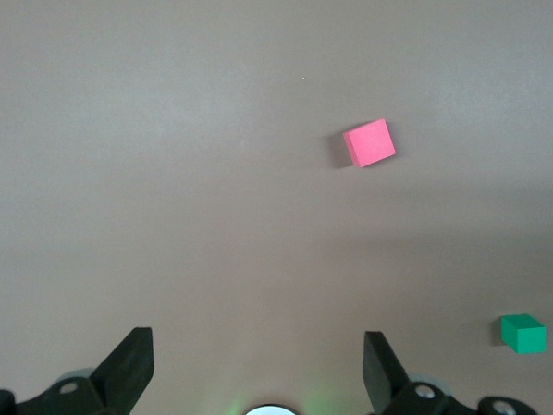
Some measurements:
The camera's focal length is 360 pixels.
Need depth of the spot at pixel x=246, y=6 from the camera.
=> Around 59.1 centimeters.
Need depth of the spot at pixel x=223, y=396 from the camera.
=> I'd say 71.8 centimeters.
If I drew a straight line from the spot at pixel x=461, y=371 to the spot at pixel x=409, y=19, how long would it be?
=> 65.4 centimeters
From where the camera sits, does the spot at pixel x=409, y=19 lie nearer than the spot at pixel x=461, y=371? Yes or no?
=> yes
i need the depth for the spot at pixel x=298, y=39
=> It's about 59.6 centimeters away.
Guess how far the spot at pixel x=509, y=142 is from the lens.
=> I'd estimate 61.0 centimeters.
